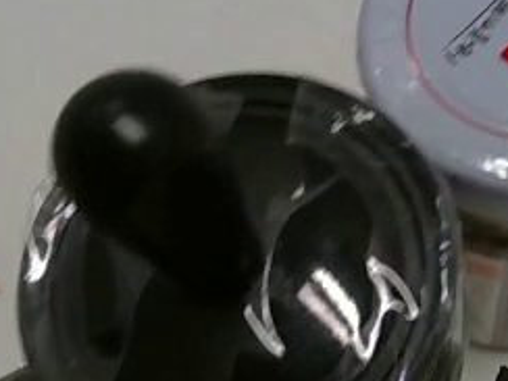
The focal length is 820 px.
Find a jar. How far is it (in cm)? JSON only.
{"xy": [267, 375], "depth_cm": 10.2}
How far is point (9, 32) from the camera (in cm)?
26.8
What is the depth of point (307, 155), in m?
0.111
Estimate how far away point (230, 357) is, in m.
0.103
